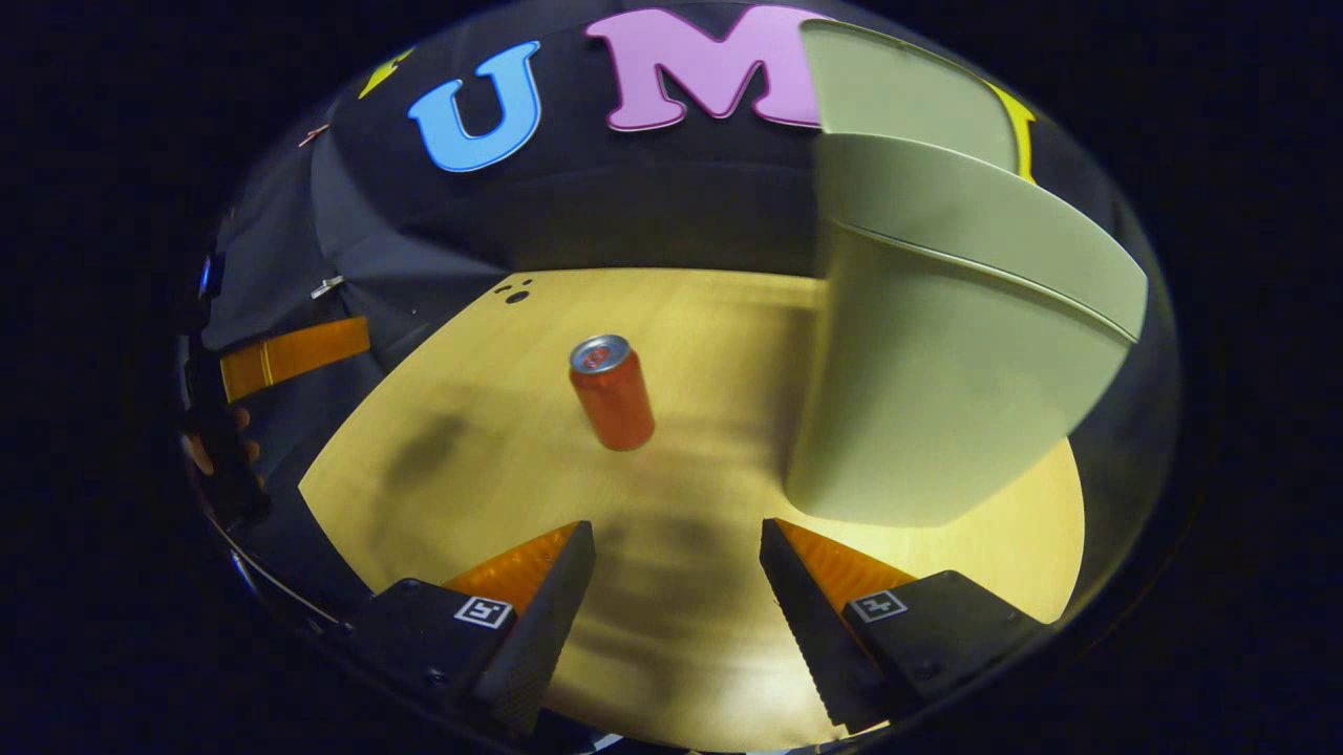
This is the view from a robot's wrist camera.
Relative to the camera, the orange aluminium pop can at [603, 370] sits at a depth of 26.0 centimetres.
Width-wise, the orange aluminium pop can at [603, 370] comes in at 5.6 centimetres.
